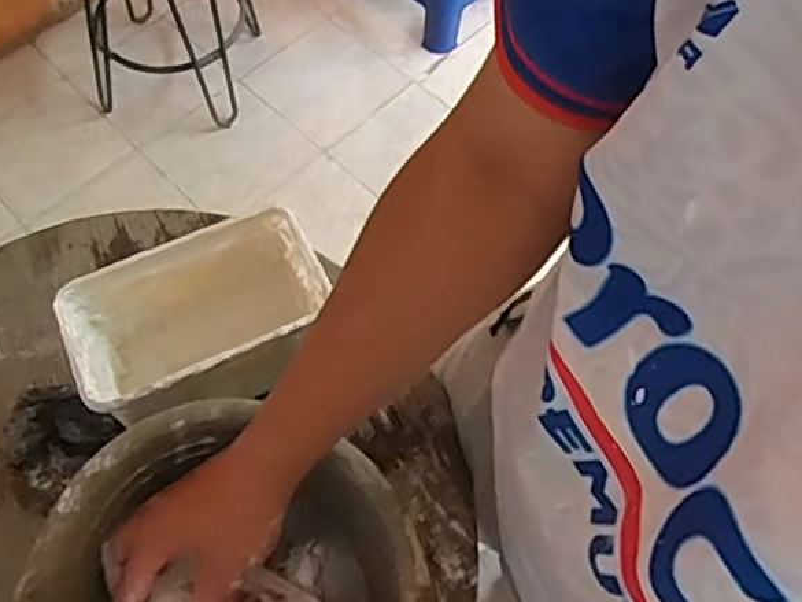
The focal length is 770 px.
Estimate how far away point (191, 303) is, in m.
0.593
